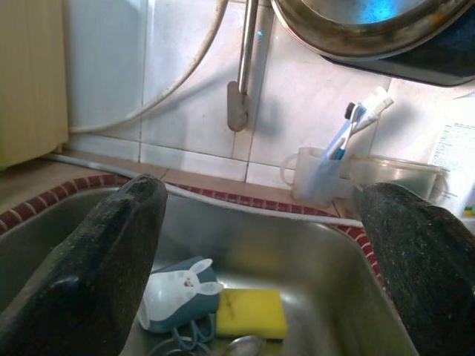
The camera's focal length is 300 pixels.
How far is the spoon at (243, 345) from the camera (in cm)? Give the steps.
Physical size ≈ 4.5 cm
Endpoints: (228, 345), (263, 345)
Apparent size = 263 - 228 = 35 px
Distance from the camera = focal length · physical size / apparent size = 300 · 4.5 / 35 = 38.6 cm
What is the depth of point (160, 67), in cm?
47.0
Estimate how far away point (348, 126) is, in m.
0.392
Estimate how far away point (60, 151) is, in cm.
48.6
